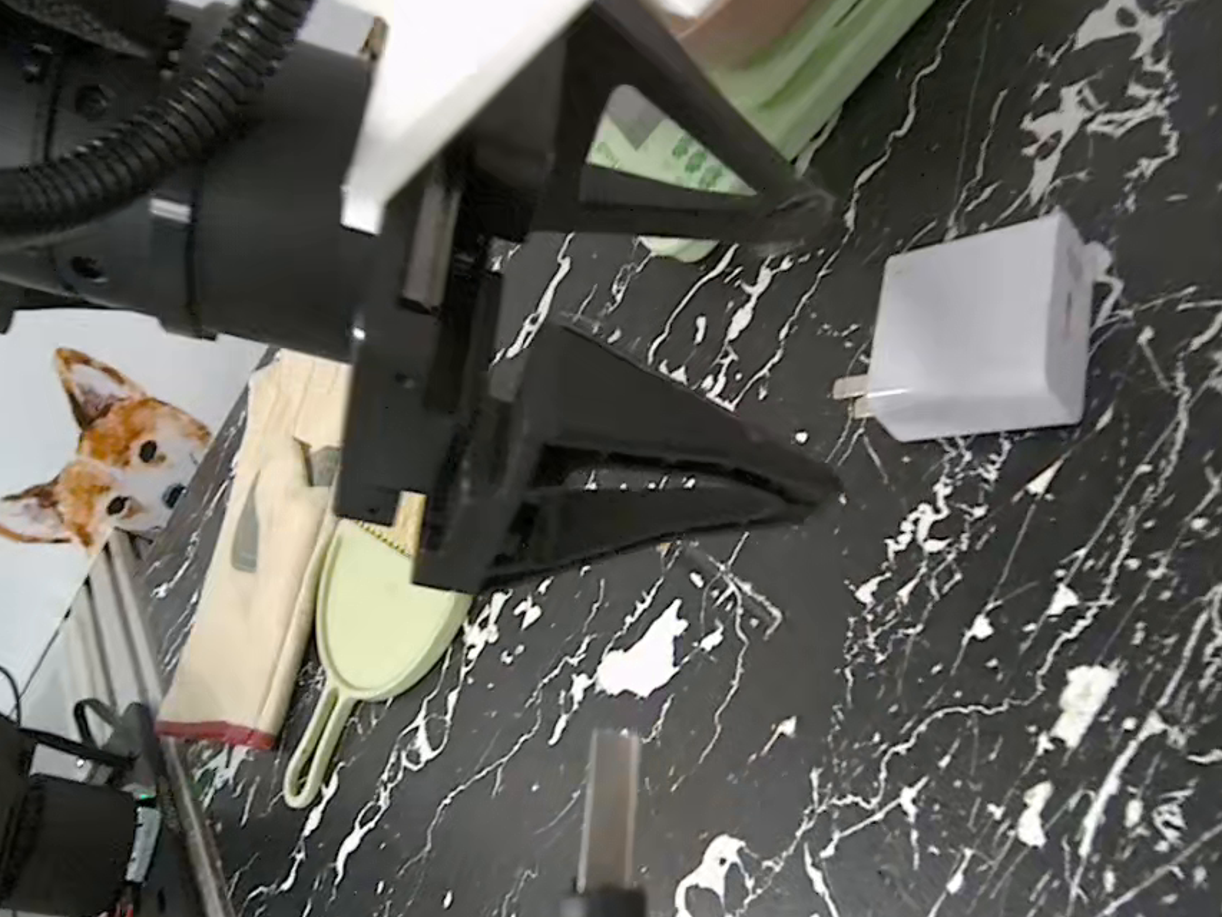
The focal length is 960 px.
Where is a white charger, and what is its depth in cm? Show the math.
Pixel: (980, 334)
Opposite edges: (953, 241), (973, 432)
Apparent size = sqrt((973 - 953)^2 + (432 - 241)^2) = 192 px
Real size ≈ 5.2 cm
Distance from the camera = focal length * real size / apparent size = 960 * 5.2 / 192 = 26.0 cm
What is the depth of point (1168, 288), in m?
0.26
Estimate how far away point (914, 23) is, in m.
0.36
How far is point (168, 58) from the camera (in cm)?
16.6
